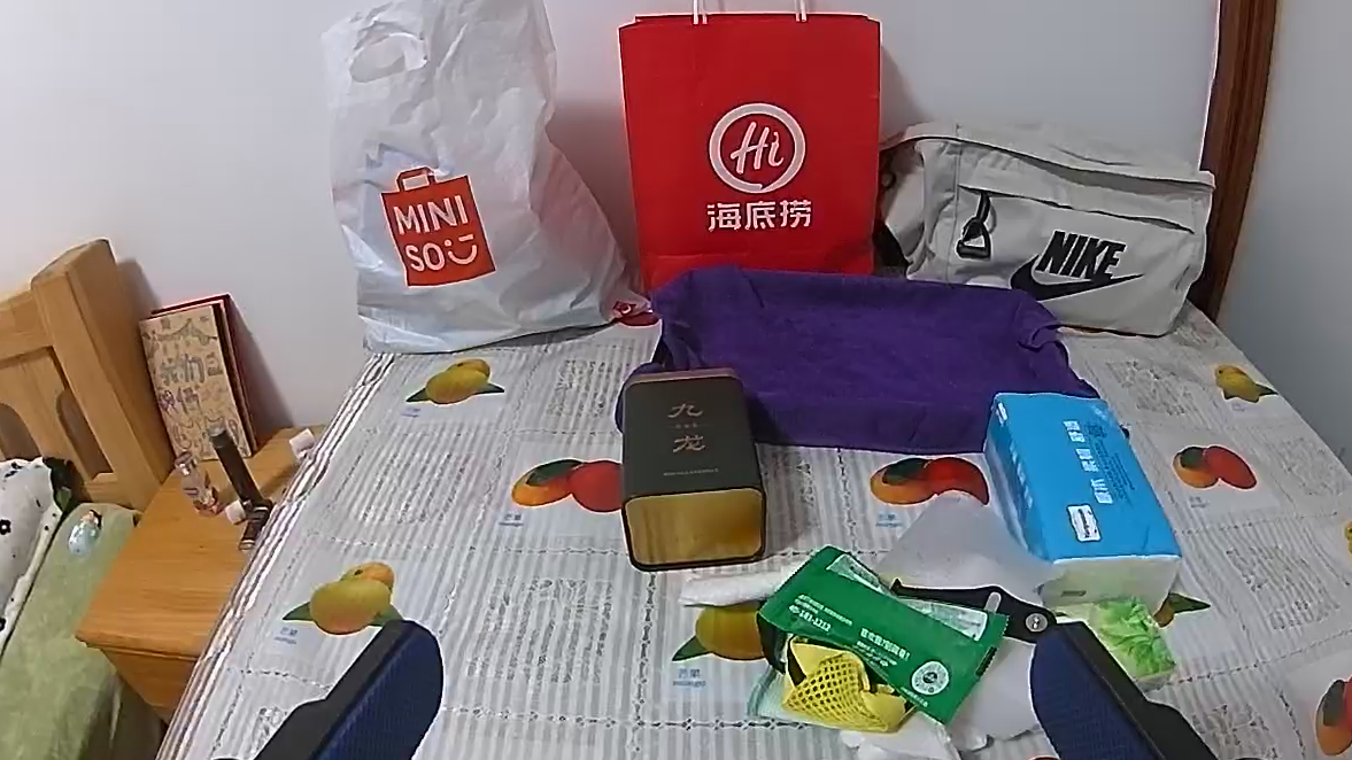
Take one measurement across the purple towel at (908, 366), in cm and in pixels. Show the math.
Real size: about 34.5 cm
Edges: (655, 347), (1082, 379)
Size in the image = sqrt((1082 - 655)^2 + (379 - 347)^2) = 428 px
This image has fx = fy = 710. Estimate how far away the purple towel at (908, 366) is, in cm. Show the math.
Distance from the camera = focal length * real size / size in the image = 710 * 34.5 / 428 = 57.2 cm
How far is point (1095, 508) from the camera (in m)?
0.36
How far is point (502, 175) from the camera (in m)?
0.50
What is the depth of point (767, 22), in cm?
52.7
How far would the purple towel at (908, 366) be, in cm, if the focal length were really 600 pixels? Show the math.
Distance from the camera = focal length * real size / size in the image = 600 * 34.5 / 428 = 48.4 cm
